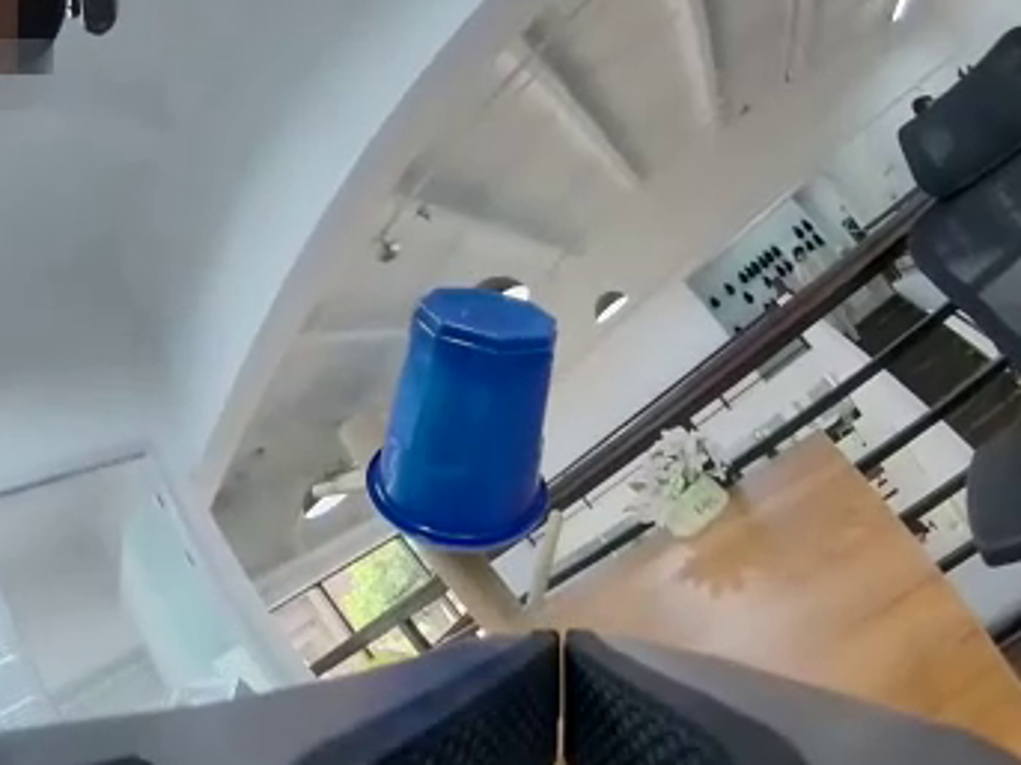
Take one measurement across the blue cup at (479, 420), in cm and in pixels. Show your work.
Physical size ≈ 5.5 cm
Endpoints: (388, 416), (542, 424)
Size in the image = √((542 − 388)² + (424 − 416)²) = 154 px
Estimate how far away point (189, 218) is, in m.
1.668
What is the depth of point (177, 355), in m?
1.912
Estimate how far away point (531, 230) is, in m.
5.358
